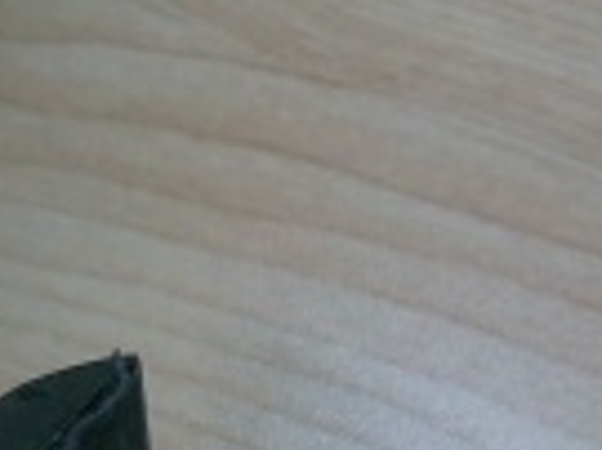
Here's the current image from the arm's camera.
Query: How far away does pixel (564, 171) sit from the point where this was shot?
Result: It's roughly 131 millimetres from the lens.
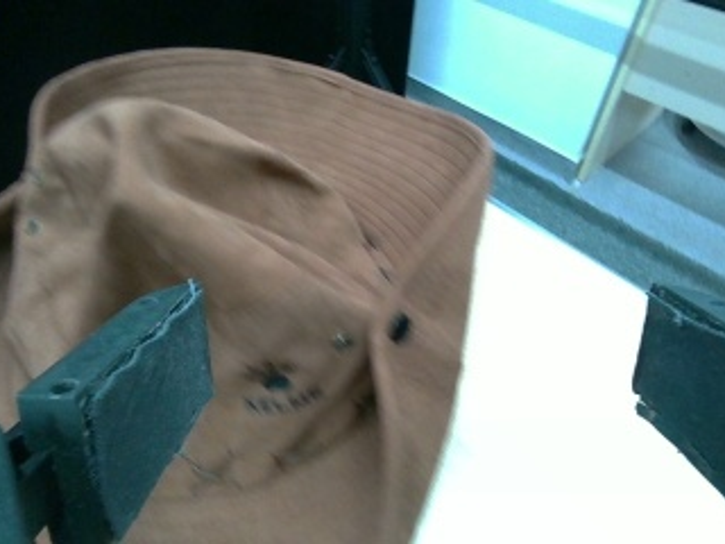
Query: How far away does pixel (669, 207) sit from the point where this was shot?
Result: It's roughly 1493 millimetres from the lens.
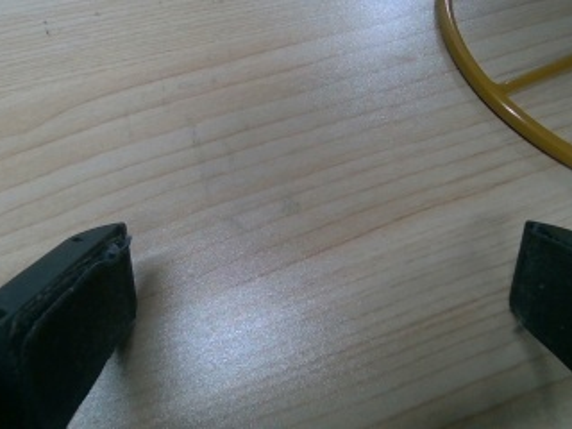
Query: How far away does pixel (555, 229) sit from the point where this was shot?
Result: It's roughly 82 millimetres from the lens.
